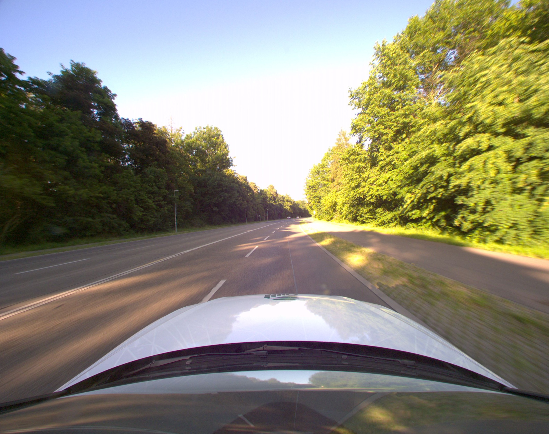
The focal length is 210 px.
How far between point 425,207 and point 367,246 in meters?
6.56

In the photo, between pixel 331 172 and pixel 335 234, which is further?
pixel 331 172

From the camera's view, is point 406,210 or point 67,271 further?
point 406,210

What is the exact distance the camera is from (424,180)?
11.4 metres

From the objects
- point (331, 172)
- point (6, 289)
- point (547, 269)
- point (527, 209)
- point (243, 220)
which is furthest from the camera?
point (243, 220)

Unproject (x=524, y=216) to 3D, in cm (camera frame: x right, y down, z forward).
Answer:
(901, 1, 752)

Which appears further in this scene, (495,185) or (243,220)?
(243,220)

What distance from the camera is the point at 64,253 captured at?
987 cm

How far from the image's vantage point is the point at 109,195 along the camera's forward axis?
55.0 feet

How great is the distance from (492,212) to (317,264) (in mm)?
7306

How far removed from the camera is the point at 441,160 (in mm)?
10667

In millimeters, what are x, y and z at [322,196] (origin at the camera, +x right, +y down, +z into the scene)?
(11043, -4899, 51822)

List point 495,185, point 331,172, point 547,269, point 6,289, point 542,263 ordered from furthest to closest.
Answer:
point 331,172, point 495,185, point 542,263, point 547,269, point 6,289

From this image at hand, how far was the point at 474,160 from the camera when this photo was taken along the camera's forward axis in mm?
8324

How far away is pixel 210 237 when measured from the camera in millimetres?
16416

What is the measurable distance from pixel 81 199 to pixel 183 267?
14.0m

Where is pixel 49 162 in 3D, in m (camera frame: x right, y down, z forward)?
(-14.84, -3.38, 13.34)

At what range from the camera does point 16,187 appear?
438 inches

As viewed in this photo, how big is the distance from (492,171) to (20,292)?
1572 cm

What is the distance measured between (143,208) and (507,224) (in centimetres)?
2705

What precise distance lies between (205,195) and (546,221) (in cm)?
4382

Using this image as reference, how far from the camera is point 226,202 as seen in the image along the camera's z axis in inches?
1570

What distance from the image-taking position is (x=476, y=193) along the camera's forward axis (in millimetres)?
8434
